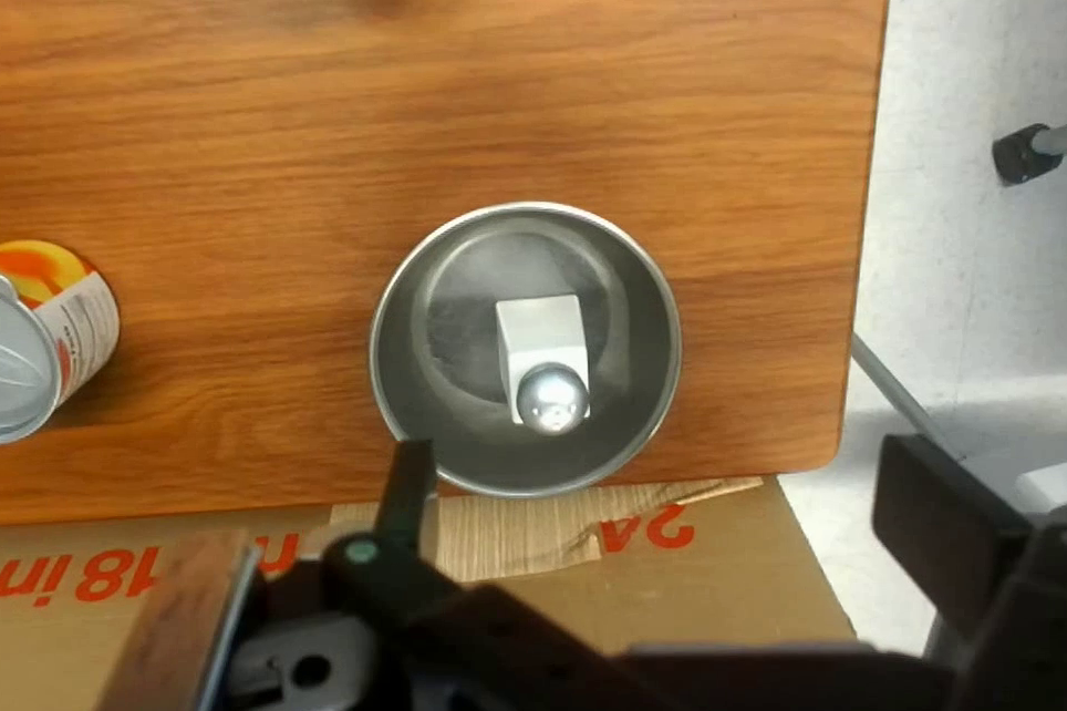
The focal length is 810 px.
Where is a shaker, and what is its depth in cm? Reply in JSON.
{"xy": [541, 332], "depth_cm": 31.7}
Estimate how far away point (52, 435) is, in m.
0.367
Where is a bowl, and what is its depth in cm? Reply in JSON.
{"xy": [639, 346], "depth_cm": 33.4}
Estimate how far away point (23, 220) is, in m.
0.330
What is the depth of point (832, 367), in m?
0.369
